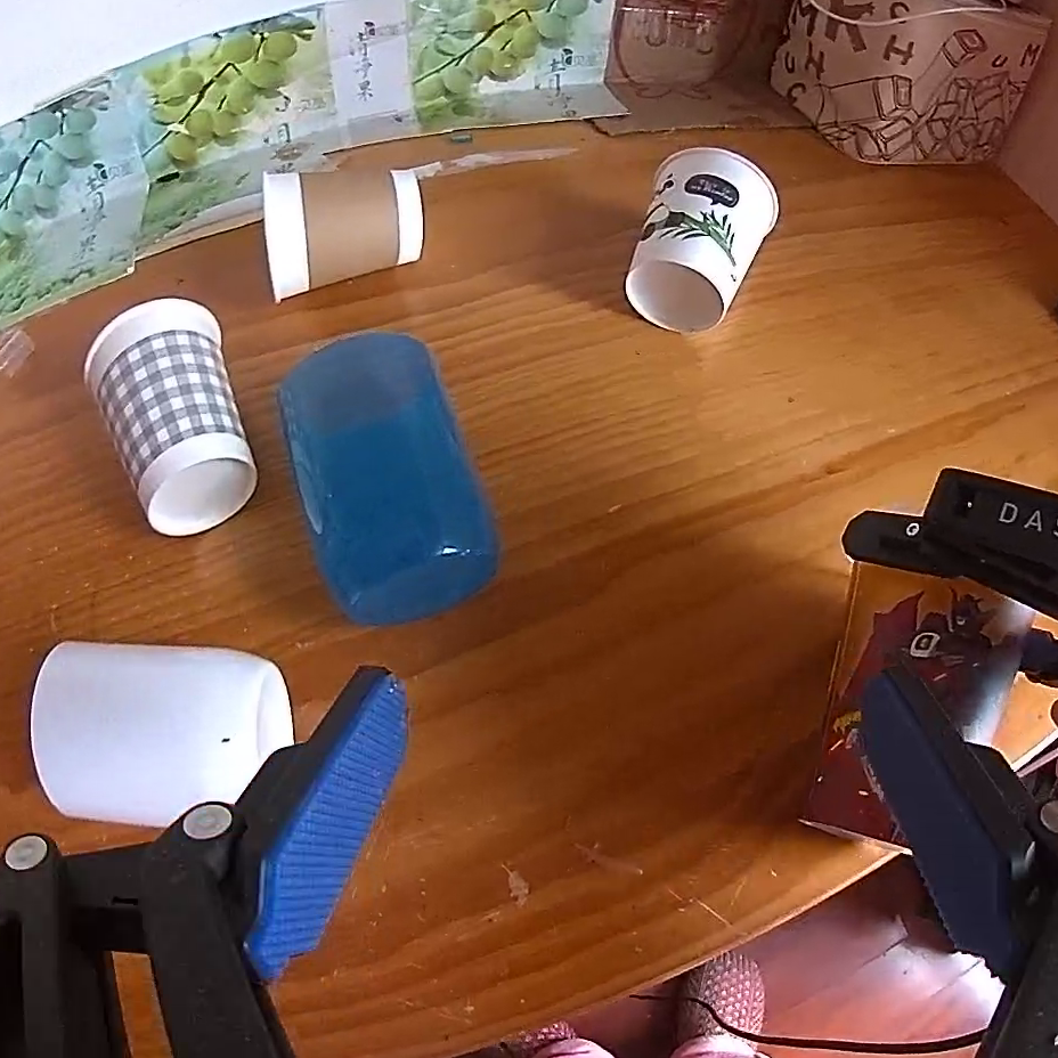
1. Would `dist(the leaf-print cup seen at (701,237)) < dist(the white cup seen at (154,733))` evaluate to true, with dist measured from the camera?
no
2. Where should a robot be, right or left of the fabric basket seen at (901,60), to push it away from the side edge of the picture it's nearest?
right
3. Dragging the mouse pointer from the leaf-print cup seen at (701,237) to the checked cup seen at (171,414) in this image, which way would it move, left or right?
left
4. Does a tool sliding straight from the leaf-print cup seen at (701,237) to the blue tumbler move toward the image's right edge?
no
5. With y measured upward from the image's bottom edge, is the y of the blue tumbler less than the y of the leaf-print cup seen at (701,237)?
yes
6. If the blue tumbler were spun around to face directly toward the checked cup seen at (171,414), which side of the picture would it be facing, left or right?
left
